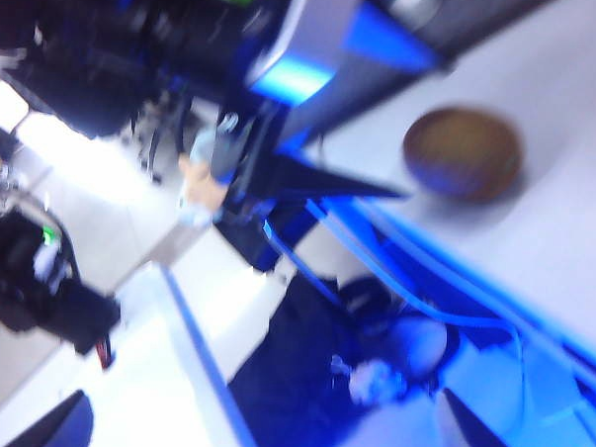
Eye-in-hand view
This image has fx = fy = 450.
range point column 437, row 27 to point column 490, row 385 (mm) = 306
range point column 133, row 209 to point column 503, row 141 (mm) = 2354
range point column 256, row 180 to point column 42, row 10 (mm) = 131
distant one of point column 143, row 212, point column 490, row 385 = point column 143, row 212
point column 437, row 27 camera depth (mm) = 396
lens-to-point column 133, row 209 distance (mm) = 2396
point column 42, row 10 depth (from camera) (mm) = 219
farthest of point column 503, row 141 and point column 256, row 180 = point column 503, row 141
